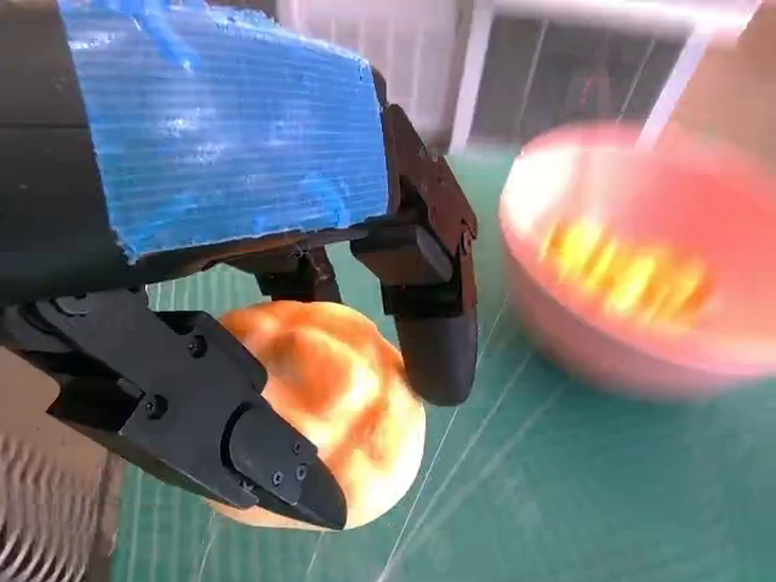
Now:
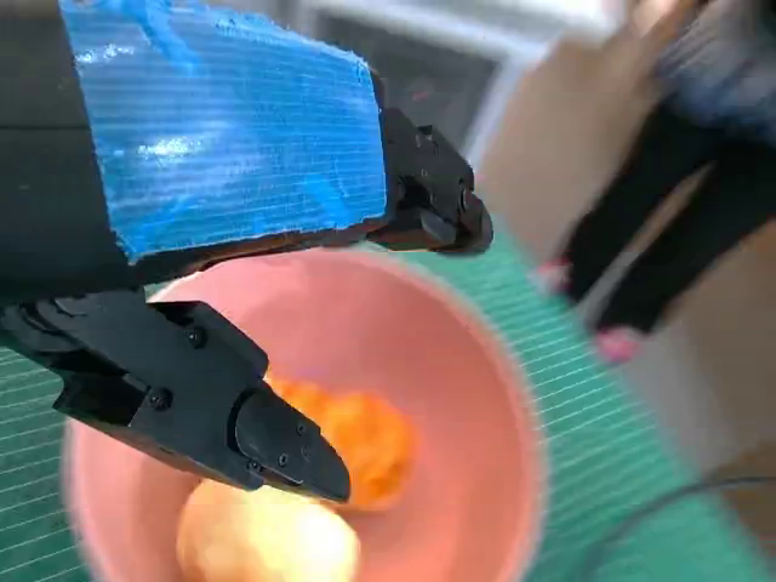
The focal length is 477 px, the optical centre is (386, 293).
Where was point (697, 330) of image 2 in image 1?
out of view
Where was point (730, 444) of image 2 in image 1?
out of view
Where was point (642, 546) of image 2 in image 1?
out of view
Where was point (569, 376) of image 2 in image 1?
out of view
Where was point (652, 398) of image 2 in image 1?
out of view
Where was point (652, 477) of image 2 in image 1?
out of view
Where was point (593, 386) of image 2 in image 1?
out of view
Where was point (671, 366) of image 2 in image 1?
out of view
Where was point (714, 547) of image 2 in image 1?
out of view
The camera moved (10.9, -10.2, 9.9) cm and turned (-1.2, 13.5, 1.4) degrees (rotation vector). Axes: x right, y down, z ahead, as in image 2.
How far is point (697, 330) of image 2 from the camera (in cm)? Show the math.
Same point in image 1: out of view, so can't triangulate
Estimated depth ≈ 151.1 cm
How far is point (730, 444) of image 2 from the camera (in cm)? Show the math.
Same point in image 1: out of view, so can't triangulate
Estimated depth ≈ 125.0 cm
